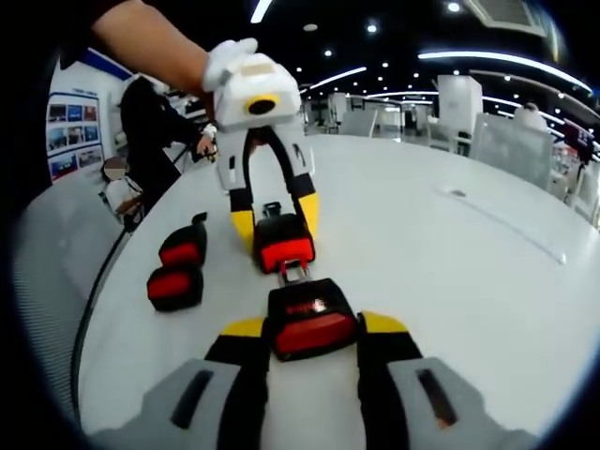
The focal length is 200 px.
I need to know: is point column 186, row 305 nearer the camera than point column 318, row 217 is? (yes/no)
Yes.

Range to point column 198, row 288 in centimeters? Digits only.
14.5

Work out how far point column 246, row 160 is from the camera's viewpoint. (Unit: centimeters) Digits only.
17.8

Can you tell how far point column 470, row 247 is from the camera in centimeters? Digits only.
16.7

Give the depth of point column 227, row 307 relative to the camera. (Unit: centimeters) Digits only.
14.2

Given 30 cm, is point column 426, row 301 nearer the camera than that? (yes/no)
Yes.

